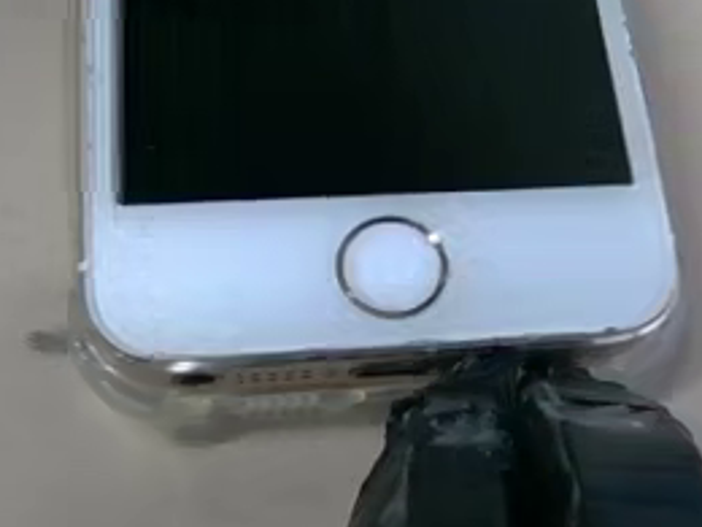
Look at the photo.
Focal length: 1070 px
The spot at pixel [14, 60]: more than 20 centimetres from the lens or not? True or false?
false
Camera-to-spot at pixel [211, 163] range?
~10.0 centimetres
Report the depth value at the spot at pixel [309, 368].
~9.7 centimetres
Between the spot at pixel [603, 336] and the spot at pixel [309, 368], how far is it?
~2.7 centimetres
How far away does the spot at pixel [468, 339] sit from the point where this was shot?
~9.6 centimetres
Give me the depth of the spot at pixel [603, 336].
~9.8 centimetres
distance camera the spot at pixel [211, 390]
~9.7 centimetres
